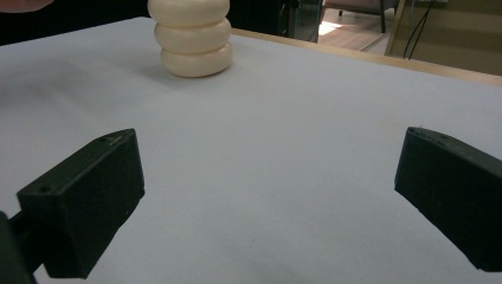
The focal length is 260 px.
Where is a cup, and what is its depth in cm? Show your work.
Pixel: (193, 38)
Edge pixels: (156, 39), (229, 39)
Apparent size = 229 - 156 = 73 px
Actual size: about 9.2 cm
Distance from the camera = focal length * actual size / apparent size = 260 * 9.2 / 73 = 32.8 cm
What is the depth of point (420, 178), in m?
0.08
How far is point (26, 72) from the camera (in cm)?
38.2
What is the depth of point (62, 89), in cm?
33.3
